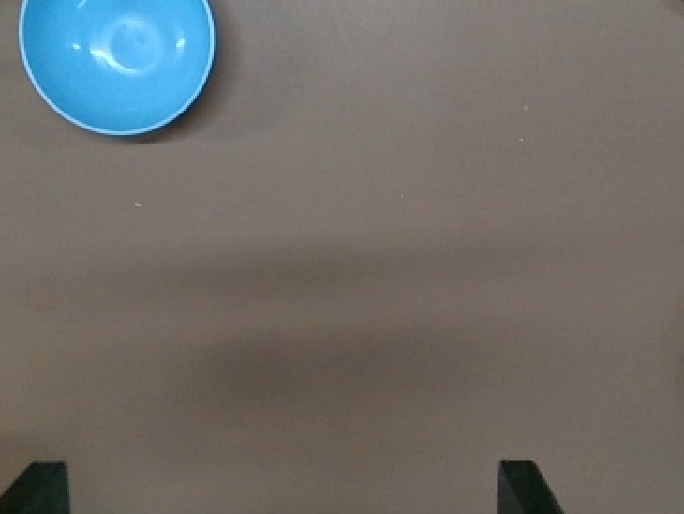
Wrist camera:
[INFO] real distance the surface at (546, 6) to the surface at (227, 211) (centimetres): 28.7
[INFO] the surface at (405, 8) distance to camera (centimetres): 53.2
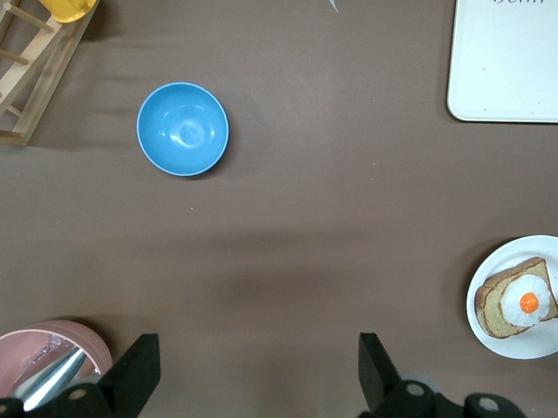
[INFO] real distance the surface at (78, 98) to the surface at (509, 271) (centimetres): 75.5
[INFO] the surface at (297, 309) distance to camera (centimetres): 58.7
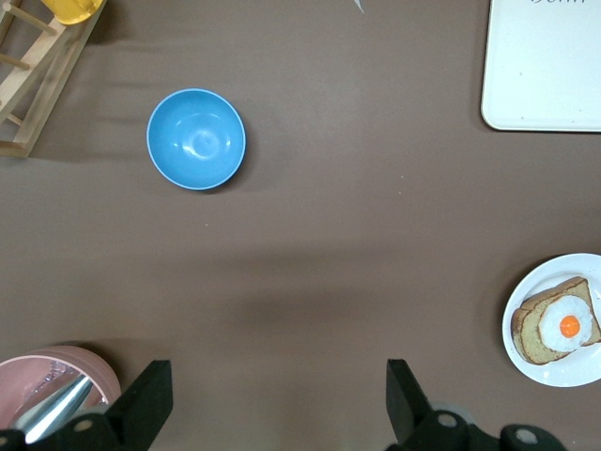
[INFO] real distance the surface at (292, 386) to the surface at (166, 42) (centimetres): 56.3
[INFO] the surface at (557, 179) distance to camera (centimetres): 55.7
